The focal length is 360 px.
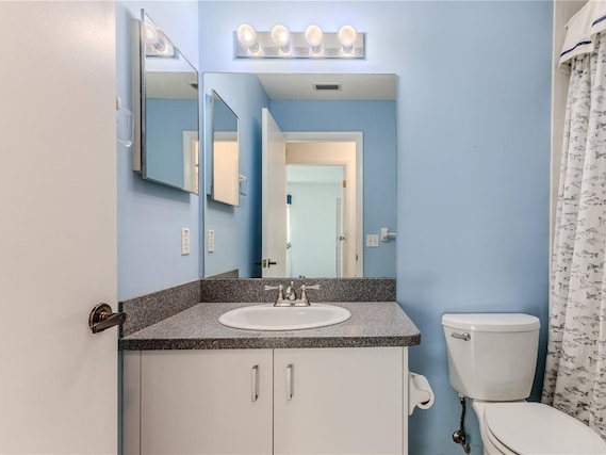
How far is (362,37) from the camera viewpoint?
171cm

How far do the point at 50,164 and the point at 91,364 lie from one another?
0.43m

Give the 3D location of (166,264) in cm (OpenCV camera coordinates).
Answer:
(-53, 15, 140)

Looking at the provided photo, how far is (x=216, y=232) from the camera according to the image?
1741 millimetres

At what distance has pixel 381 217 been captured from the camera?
173 cm

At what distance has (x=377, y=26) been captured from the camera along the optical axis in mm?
1710

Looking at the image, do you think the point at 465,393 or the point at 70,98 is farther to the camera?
the point at 465,393

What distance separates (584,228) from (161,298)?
1694 mm

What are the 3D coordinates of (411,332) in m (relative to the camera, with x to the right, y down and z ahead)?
(0.35, 0.34, 1.17)

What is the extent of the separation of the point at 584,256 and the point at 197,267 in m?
1.66

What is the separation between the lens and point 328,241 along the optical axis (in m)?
1.74

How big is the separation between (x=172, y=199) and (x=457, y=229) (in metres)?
1.29

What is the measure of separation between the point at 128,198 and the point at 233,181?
66 centimetres

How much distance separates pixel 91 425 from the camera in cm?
78

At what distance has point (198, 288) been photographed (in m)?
1.68

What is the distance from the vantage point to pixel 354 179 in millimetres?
1750

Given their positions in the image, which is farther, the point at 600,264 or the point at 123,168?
the point at 600,264

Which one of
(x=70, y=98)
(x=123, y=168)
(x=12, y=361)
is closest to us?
(x=12, y=361)

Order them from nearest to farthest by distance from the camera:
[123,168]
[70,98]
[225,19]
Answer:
[70,98] < [123,168] < [225,19]

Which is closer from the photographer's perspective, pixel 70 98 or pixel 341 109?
pixel 70 98

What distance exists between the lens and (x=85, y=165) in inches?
29.8

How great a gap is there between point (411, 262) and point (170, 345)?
113 centimetres

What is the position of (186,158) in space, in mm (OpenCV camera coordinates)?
(-493, -294, 1522)
